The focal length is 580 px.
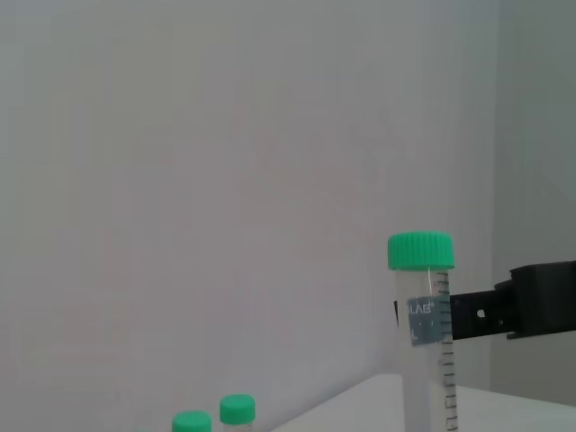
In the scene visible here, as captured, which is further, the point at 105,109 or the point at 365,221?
the point at 365,221

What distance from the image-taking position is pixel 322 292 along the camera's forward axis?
2.127ft

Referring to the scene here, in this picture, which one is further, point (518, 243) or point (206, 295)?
point (518, 243)

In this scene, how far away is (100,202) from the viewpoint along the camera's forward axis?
428 millimetres

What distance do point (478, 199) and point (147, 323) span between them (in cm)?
69.5

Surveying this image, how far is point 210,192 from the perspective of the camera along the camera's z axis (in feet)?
1.682

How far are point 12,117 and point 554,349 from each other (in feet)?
2.908

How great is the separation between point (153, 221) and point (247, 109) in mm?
152

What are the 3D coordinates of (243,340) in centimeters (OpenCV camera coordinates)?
(-4.2, 11.8, 54.8)

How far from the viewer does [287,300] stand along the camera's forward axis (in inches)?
23.61

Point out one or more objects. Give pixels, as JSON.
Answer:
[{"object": "tube", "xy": [427, 349]}]

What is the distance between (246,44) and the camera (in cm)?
54.9

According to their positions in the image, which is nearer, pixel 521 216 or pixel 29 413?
pixel 29 413

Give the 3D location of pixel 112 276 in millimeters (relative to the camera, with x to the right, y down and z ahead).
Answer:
(-132, 46, 436)

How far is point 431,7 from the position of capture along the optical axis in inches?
33.44

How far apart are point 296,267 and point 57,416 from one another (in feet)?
0.918

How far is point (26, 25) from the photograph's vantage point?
383mm

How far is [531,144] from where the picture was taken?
3.220 feet
